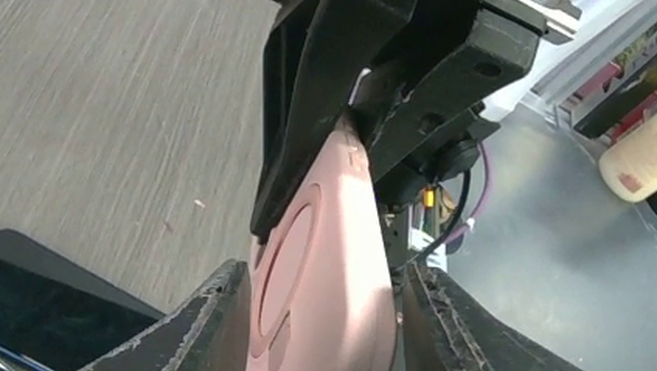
Q1. How far are the surface at [93, 266] and the surface at [615, 120] from each other? A rough figure will do. Don't use digits.
A1. twenty-seven inches

Q2. how far past the surface at [165, 31] is the surface at [615, 120], depth-wise
A rough figure will do. Don't use digits.
A2. ten inches

Q3. How far is the surface at [93, 266] from where the picture was taken? A rough figure will do. Don't use digits.
A3. eighteen inches

Q4. Is it the surface at [413, 56] or the surface at [575, 110] that's farther from the camera?
A4. the surface at [575, 110]

Q5. I'm checking: the surface at [13, 204] further than 9 inches from the camera? True or false?
A5. true

Q6. dist the surface at [434, 309] to the surface at [413, 56]? A rough figure will do. Don't use digits.
A6. five inches

Q7. the depth at the surface at [434, 309]? A rough figure will do. Don't use digits.
A7. four inches

